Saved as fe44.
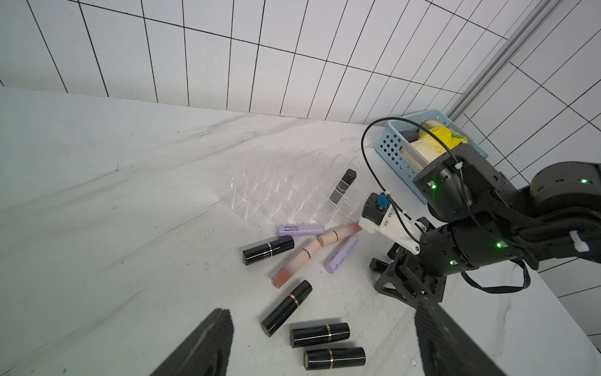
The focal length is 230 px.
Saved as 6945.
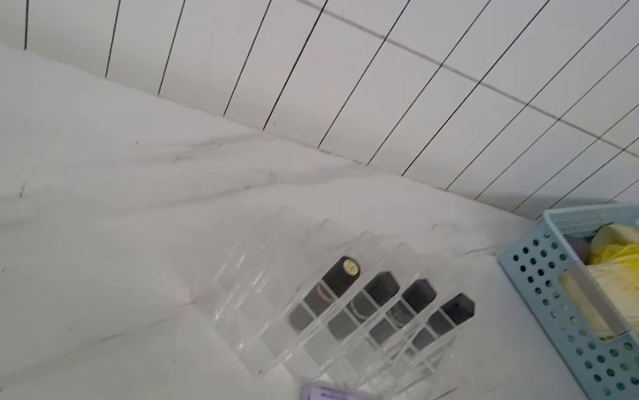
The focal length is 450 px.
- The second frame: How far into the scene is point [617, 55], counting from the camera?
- 0.568 m
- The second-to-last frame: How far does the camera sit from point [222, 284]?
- 0.310 m
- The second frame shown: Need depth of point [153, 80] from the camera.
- 0.459 m
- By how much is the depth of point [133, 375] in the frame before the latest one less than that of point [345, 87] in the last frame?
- 0.286 m
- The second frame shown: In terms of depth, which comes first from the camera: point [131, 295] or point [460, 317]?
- point [131, 295]
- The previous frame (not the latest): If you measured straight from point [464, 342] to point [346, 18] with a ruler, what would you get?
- 0.538 m
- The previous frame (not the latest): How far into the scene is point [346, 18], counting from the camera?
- 0.460 m
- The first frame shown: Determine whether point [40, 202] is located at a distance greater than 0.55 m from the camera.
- no
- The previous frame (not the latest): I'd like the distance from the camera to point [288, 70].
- 0.506 m
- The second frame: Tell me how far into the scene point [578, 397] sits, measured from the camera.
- 0.524 m
